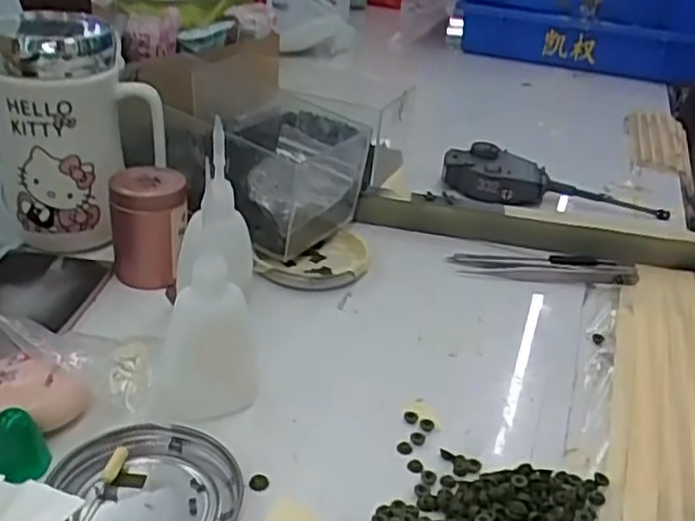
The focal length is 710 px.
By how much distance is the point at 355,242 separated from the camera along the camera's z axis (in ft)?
1.649

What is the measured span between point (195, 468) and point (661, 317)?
30.8 cm

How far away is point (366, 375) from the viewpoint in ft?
1.256

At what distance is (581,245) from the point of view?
51.9 cm

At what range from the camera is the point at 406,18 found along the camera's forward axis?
1.202m

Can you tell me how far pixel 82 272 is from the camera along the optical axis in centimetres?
44.0

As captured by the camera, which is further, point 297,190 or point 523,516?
point 297,190

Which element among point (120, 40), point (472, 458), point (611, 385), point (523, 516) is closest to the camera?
point (523, 516)

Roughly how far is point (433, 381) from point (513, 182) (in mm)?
254

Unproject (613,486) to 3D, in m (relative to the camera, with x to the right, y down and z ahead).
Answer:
(0.122, 0.103, 0.326)

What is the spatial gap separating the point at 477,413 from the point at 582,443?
5.3cm

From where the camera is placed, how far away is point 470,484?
1.051 ft

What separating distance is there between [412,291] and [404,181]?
0.752 feet

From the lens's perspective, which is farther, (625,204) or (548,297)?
(625,204)

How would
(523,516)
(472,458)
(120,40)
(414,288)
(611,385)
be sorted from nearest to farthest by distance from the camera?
(523,516) → (472,458) → (611,385) → (414,288) → (120,40)

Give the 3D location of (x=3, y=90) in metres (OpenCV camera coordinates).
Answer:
(-0.198, -0.098, 0.412)

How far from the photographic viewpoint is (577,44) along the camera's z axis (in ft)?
3.383

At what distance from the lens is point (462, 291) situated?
475 mm

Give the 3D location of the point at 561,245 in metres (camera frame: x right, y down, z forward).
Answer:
(0.156, -0.011, 0.520)

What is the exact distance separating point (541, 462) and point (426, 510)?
0.066 metres

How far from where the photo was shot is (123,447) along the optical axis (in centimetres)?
31.5

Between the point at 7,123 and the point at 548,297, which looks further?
the point at 548,297
